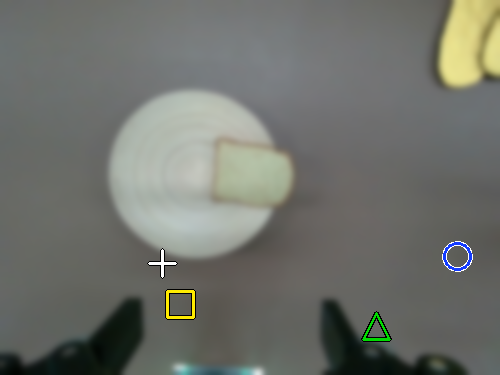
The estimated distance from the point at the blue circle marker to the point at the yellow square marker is 59.0 centimeters.
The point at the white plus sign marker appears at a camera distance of 60.7 centimeters.
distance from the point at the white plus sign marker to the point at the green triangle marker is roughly 48.3 centimeters
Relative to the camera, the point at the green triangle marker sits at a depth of 66.2 centimeters.
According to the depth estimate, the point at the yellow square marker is 62.7 centimeters from the camera.
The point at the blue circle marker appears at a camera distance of 63.2 centimeters.
